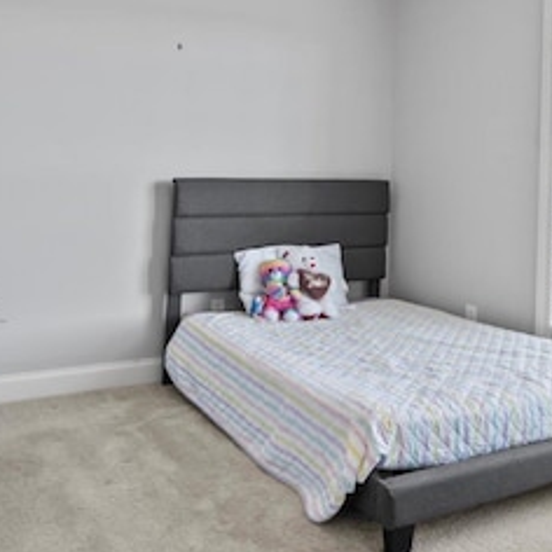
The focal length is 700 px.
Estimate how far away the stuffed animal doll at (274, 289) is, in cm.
392.7
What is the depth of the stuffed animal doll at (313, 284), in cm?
401.6
